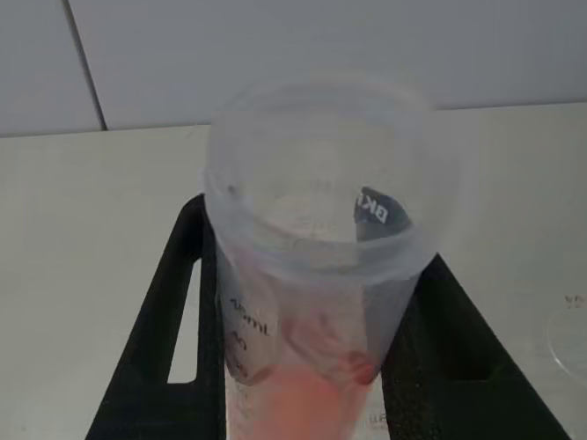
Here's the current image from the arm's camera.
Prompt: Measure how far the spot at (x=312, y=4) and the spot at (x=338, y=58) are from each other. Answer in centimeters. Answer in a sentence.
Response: The actual distance between the spot at (x=312, y=4) and the spot at (x=338, y=58) is close to 3.9cm.

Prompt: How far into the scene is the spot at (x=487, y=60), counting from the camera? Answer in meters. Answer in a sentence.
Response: Along the camera's viewing axis, the spot at (x=487, y=60) is 0.354m out.

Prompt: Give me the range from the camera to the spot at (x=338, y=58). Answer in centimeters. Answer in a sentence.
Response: The z-distance from the camera to the spot at (x=338, y=58) is 34.0cm.

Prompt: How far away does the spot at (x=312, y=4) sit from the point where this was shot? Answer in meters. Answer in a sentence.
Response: The spot at (x=312, y=4) sits 0.312m from the camera.

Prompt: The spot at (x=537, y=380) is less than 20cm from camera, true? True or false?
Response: false

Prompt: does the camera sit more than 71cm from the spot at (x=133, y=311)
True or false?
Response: false

